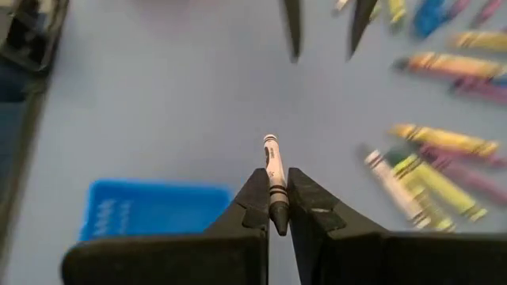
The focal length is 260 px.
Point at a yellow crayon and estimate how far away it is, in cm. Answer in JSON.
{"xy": [444, 138], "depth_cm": 24.3}
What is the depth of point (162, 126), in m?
0.267
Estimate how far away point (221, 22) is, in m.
0.293
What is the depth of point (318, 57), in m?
0.277
